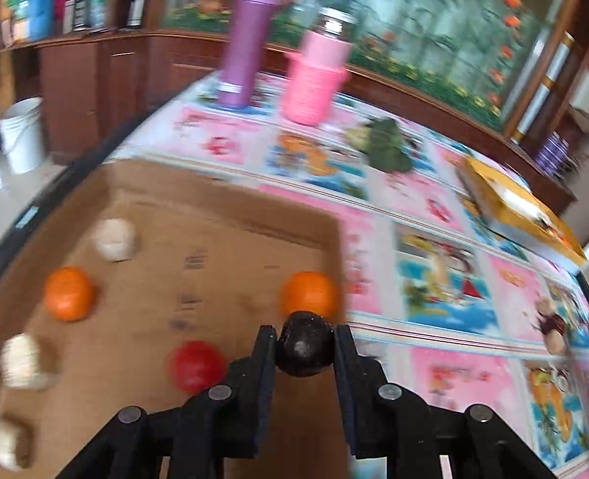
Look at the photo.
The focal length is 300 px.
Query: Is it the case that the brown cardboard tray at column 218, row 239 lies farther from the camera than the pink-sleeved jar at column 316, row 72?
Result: No
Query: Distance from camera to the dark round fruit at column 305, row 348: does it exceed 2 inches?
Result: Yes
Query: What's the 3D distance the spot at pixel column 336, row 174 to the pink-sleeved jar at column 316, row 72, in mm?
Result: approx 161 millimeters
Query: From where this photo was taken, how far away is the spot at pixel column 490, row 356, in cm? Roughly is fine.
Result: Depth: 22 centimeters.
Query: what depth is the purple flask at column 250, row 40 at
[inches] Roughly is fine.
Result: Estimated at 14 inches.
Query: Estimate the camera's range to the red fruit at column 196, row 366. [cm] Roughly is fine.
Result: 13 centimeters.
